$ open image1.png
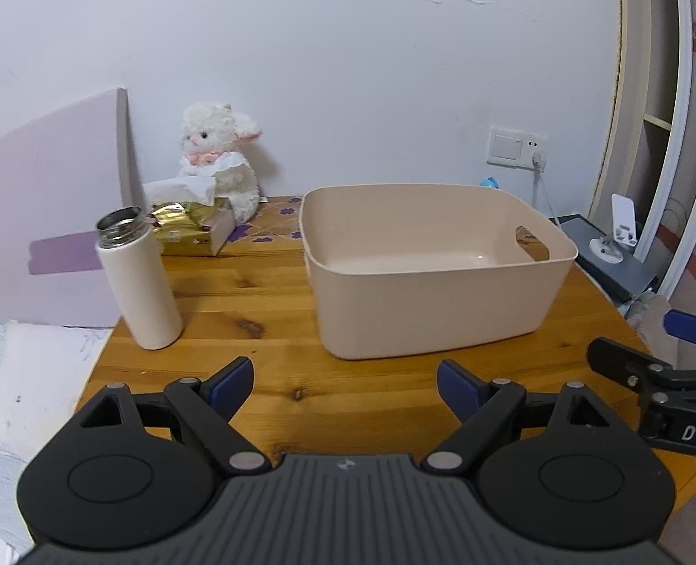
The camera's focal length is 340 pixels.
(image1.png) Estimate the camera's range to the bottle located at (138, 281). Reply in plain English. The camera sees the bottle located at (138, 281) at a depth of 283 mm.
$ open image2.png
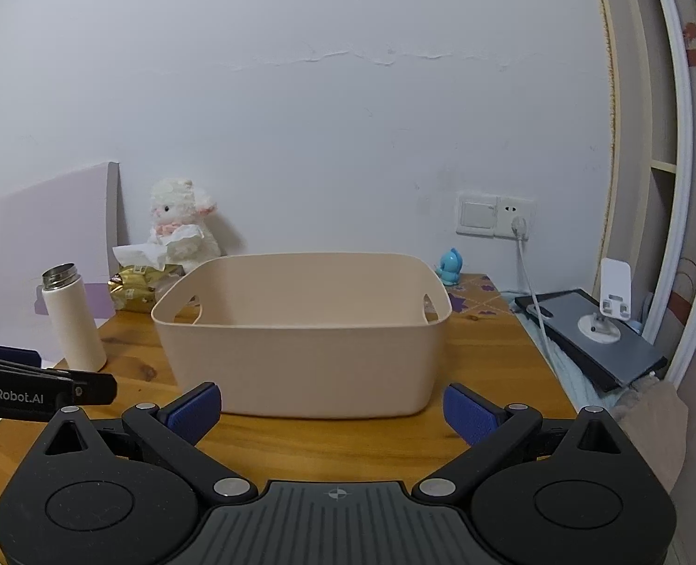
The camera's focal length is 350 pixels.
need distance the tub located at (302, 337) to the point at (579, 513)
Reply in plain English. In the real scene, the tub located at (302, 337) and the point at (579, 513) are separated by 250 mm, point to point.
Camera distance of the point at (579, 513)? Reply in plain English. The estimated depth of the point at (579, 513) from the camera is 40 mm.
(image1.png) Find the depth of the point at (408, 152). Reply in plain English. The distance from the camera to the point at (408, 152) is 666 mm.
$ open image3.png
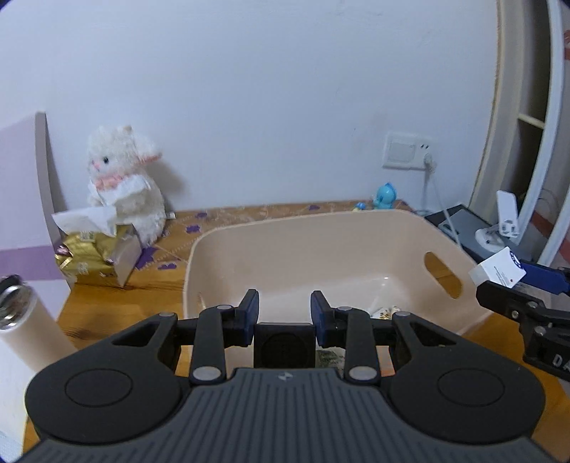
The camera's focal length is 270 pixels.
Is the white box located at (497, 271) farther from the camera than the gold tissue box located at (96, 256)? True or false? False.
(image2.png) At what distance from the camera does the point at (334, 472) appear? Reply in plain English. The range from the camera to the point at (334, 472) is 274 mm.
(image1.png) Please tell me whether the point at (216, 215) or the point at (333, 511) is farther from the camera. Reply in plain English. Depth comparison of the point at (216, 215) and the point at (333, 511): the farther is the point at (216, 215).
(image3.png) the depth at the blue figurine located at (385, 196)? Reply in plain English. Judging by eye, the blue figurine located at (385, 196) is 556 mm from the camera.
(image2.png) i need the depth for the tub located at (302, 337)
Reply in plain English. The distance between the camera and the tub located at (302, 337) comes out to 278 mm.
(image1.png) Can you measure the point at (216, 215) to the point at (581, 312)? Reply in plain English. The point at (216, 215) and the point at (581, 312) are 570 mm apart.
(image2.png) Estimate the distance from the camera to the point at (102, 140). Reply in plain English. The picture puts the point at (102, 140) at a depth of 654 mm.
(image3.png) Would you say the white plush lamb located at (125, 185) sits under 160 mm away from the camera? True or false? False.
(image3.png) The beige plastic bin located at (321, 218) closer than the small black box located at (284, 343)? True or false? False.
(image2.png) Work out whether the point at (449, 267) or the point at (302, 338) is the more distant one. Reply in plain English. In terms of distance to the camera, between the point at (449, 267) and the point at (302, 338) the larger belongs to the point at (449, 267).
